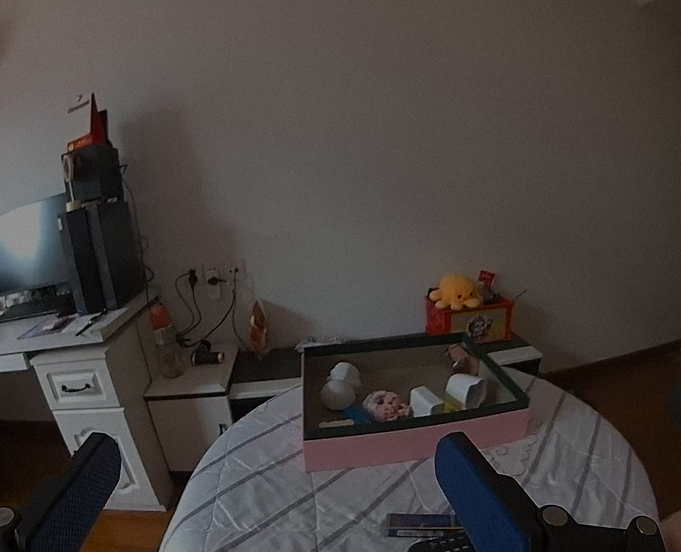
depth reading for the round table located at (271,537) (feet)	1
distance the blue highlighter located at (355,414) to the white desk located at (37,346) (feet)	3
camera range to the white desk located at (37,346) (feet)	3
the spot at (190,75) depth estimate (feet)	4
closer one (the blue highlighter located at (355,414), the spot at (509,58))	blue highlighter located at (355,414)
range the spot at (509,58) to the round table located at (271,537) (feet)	6
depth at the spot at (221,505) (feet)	1
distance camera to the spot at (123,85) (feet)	4
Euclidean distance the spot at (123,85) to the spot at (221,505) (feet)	5
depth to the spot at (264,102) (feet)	4
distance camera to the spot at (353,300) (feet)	5
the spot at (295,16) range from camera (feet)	4
